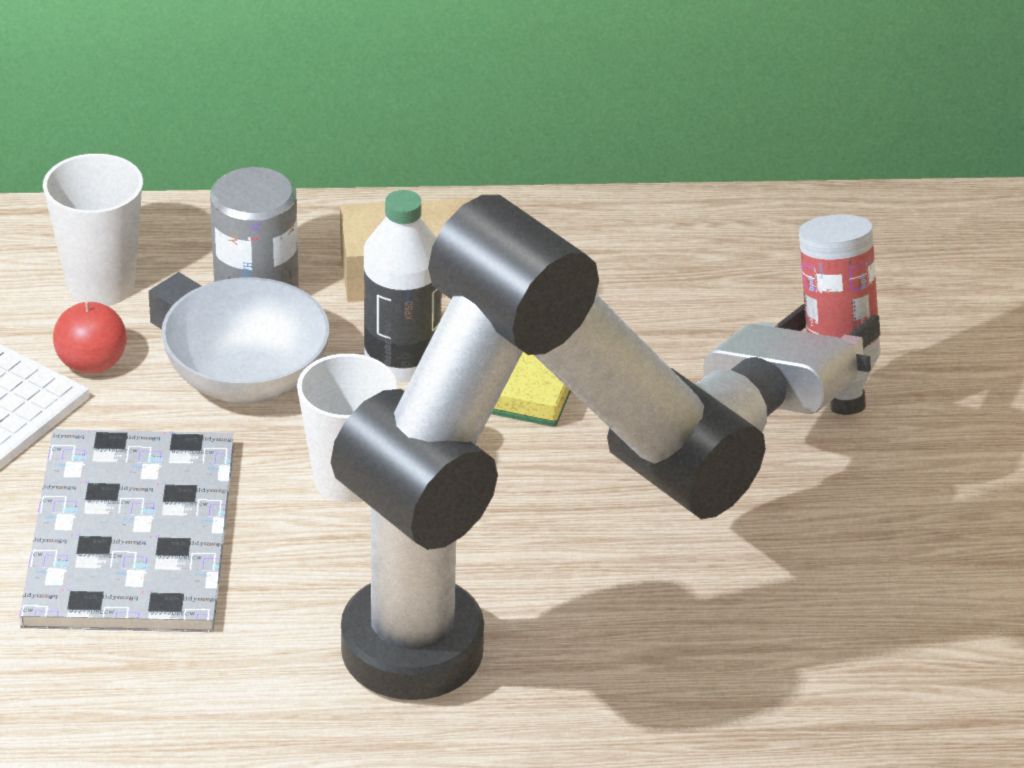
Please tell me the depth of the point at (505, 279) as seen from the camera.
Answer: 6.8 feet
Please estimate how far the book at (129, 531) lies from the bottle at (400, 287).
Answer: 1.0 feet
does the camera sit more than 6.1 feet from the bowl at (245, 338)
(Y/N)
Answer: Y
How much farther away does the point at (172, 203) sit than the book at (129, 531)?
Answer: 1.2 feet
